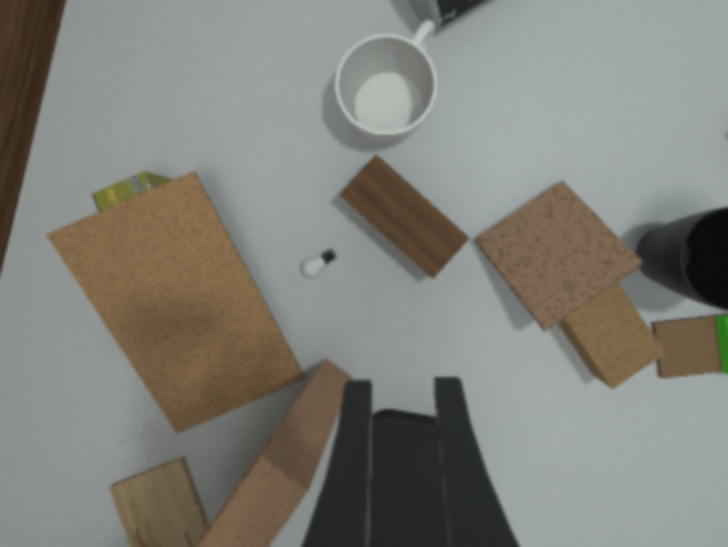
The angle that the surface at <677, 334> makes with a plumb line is 90 deg.
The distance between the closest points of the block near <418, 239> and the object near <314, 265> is 42 mm.
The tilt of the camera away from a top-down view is 6 deg.
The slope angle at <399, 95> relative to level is 0 deg.
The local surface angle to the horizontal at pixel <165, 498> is 0 deg.
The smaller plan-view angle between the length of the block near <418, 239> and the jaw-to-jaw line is 44 deg.
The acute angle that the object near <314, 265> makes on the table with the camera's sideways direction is 34 deg.
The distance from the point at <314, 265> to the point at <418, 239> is 101 mm.
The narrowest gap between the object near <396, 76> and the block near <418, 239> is 13 mm.
